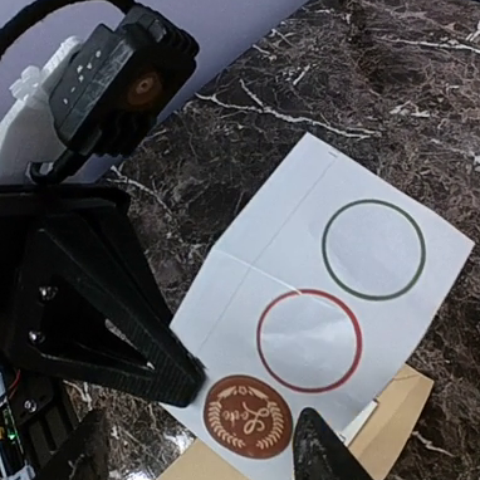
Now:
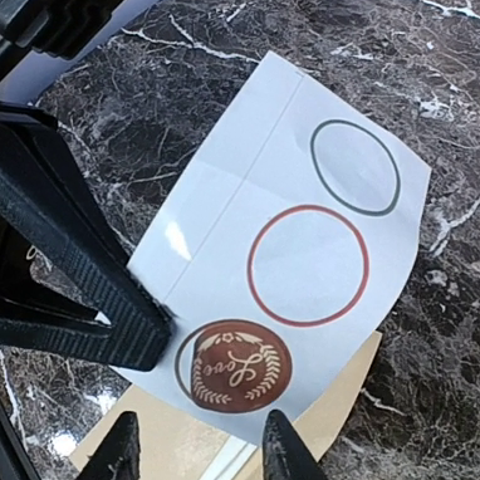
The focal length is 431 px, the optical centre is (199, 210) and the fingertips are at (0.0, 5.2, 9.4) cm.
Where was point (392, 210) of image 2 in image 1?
[408, 290]
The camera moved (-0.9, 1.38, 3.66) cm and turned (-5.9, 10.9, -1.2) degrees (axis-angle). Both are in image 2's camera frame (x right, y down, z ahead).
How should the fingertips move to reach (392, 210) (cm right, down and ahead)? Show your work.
Same point in image 1: (408, 290)
Lens distortion: too large to triangulate
Depth by eye: about 11.3 cm
Right of the camera: about 5.4 cm
Down from the camera: about 0.0 cm
From the fingertips = (right, down, depth) - fingertips = (5.4, 0.0, 11.3) - (0.0, 5.2, 9.4) = (5.4, -5.2, 1.9) cm
Between the fingers? no
